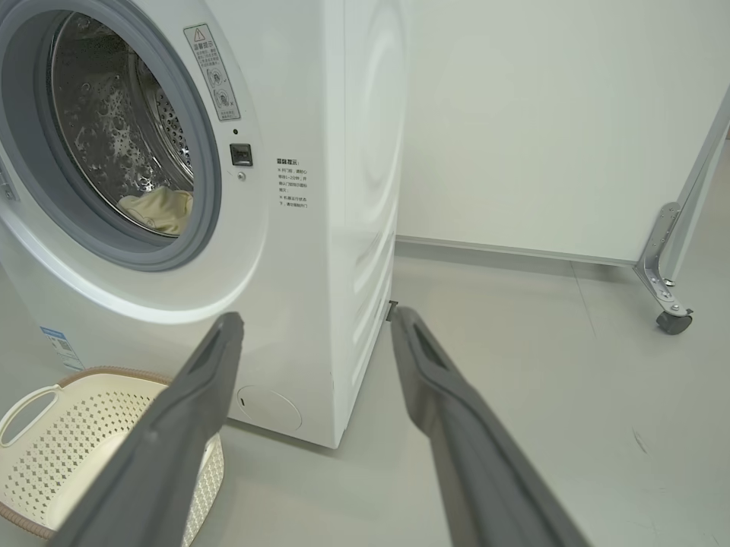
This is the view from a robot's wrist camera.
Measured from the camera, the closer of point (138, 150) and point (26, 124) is point (26, 124).
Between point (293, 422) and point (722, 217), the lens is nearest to point (293, 422).
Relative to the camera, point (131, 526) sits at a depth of 5.0 cm.
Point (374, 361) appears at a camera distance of 77.9 cm.
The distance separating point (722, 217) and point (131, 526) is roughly 186.7 cm.
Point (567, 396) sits 73.5 cm from the camera.
